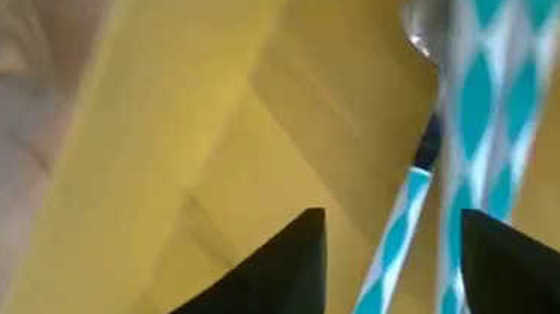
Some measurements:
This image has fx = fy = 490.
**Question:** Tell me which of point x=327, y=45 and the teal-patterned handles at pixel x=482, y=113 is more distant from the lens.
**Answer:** Point x=327, y=45.

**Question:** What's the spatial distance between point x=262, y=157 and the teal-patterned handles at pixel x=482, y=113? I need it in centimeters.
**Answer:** 7.5 centimeters.

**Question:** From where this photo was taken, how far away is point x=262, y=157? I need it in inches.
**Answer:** 6.6 inches.

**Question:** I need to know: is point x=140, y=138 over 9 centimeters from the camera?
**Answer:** Yep.

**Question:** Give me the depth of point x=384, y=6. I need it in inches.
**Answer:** 5.5 inches.

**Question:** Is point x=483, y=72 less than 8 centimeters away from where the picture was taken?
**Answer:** Nope.

